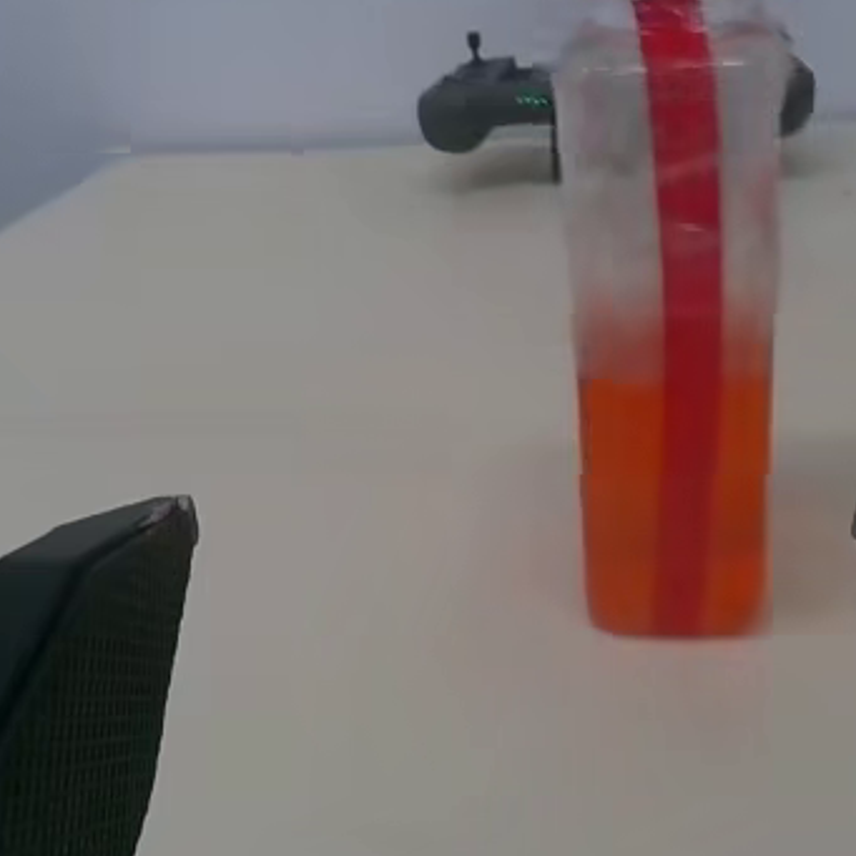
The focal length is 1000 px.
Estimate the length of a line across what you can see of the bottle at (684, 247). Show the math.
Physical size ≈ 4.0 cm
Edges: (568, 247), (776, 247)
Apparent size = 776 − 568 = 208 px
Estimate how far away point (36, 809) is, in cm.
6.5
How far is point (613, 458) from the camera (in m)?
0.21
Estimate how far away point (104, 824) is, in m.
0.07
